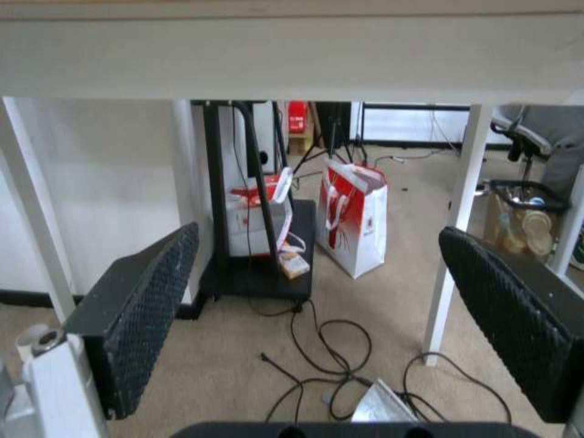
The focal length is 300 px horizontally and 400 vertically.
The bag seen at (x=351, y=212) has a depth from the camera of 46.0in.
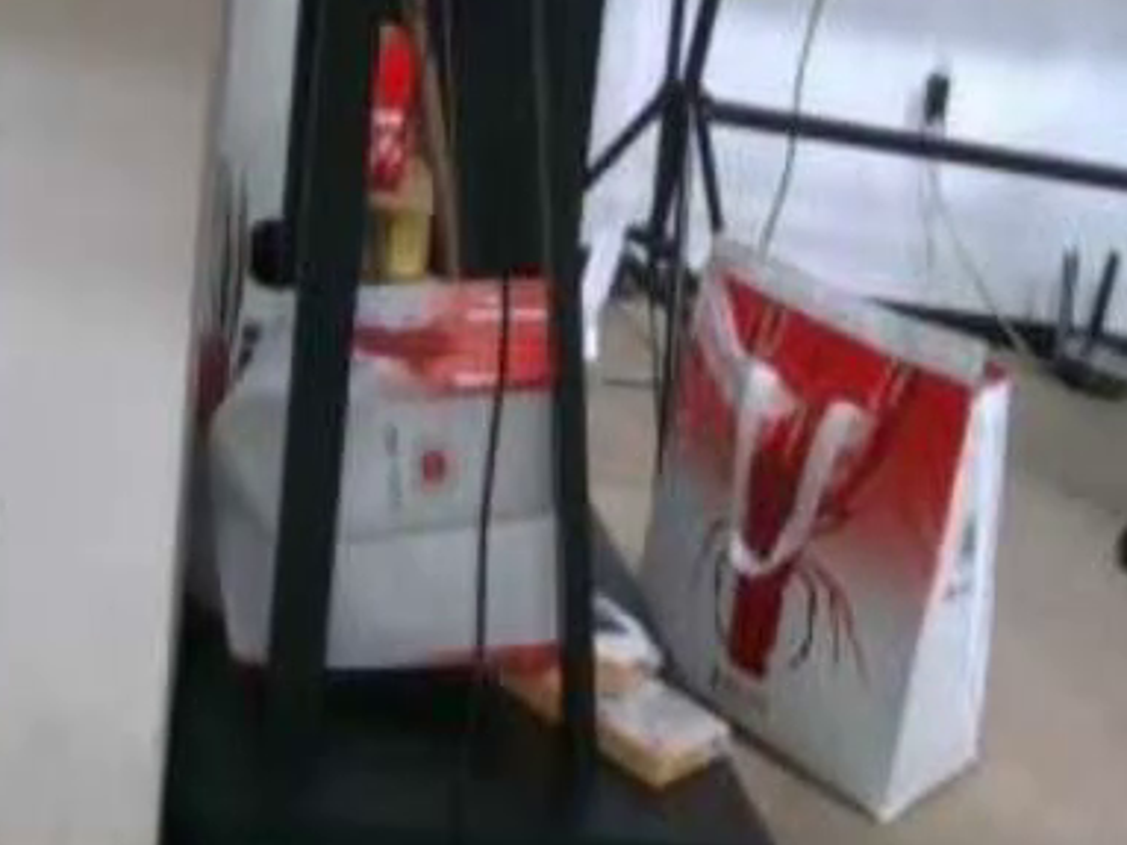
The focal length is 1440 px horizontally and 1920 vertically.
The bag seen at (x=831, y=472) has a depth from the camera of 47.6in.
